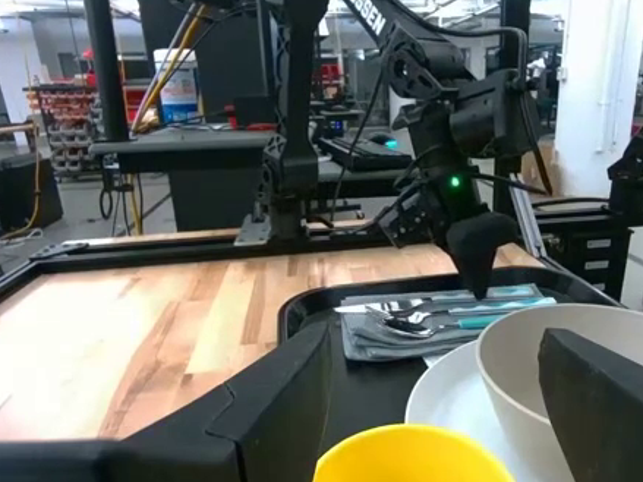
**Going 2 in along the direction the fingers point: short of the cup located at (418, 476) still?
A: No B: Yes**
B

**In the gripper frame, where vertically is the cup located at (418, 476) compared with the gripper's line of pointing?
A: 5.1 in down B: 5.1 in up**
A

